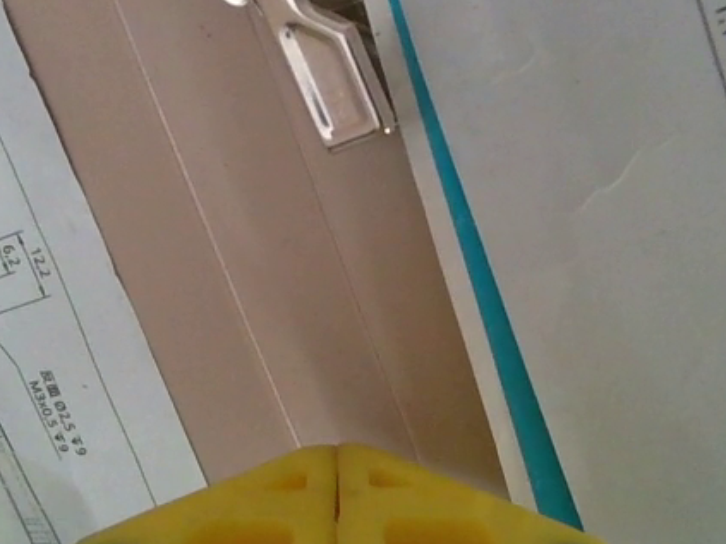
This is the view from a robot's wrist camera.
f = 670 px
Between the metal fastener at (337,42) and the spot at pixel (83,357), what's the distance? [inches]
Roughly 3.0 inches.

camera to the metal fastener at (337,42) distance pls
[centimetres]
8.4 centimetres from the camera.

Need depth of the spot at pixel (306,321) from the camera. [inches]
4.1 inches or so.

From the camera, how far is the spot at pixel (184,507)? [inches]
Its depth is about 2.9 inches.

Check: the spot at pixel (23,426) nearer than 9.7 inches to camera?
Yes.

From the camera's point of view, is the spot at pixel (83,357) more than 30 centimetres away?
No.

